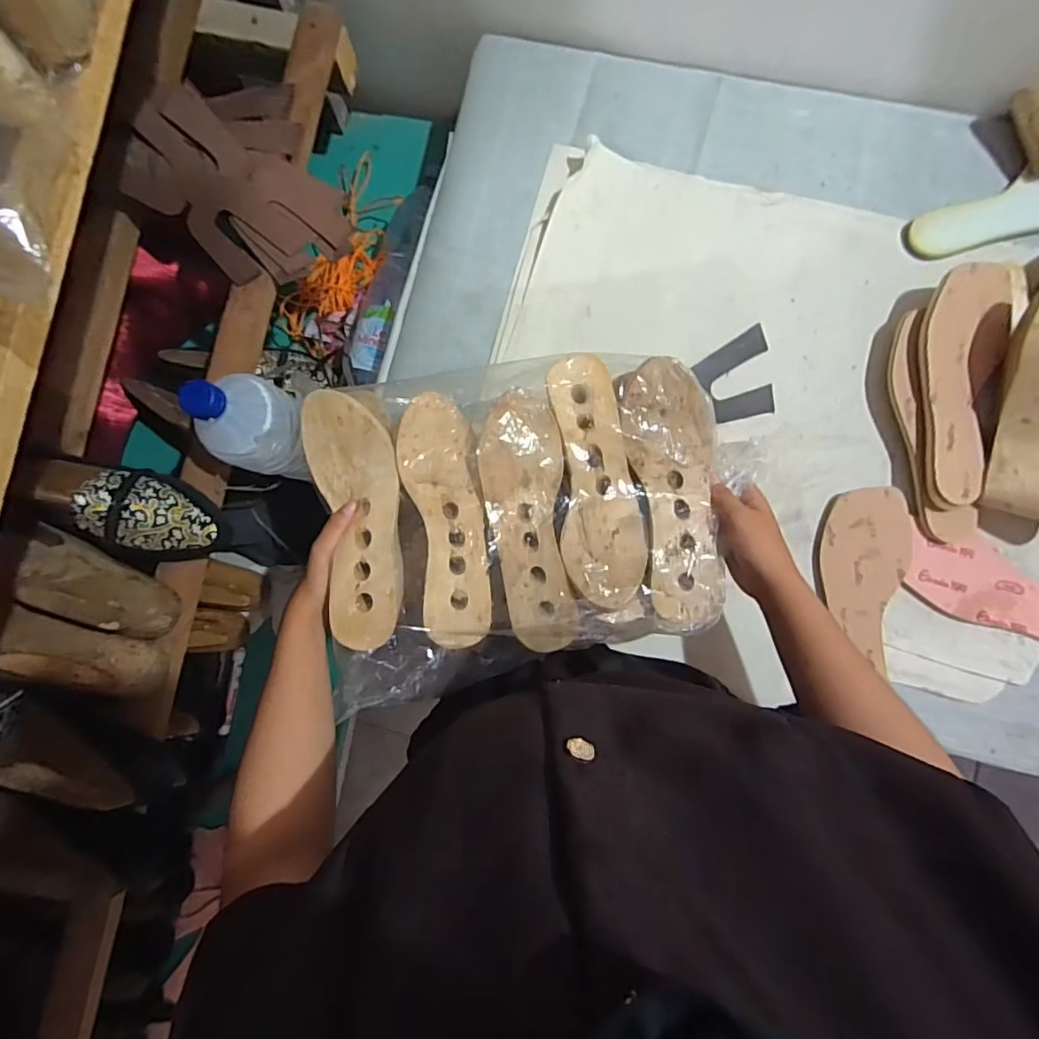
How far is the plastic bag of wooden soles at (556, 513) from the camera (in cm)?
48.3
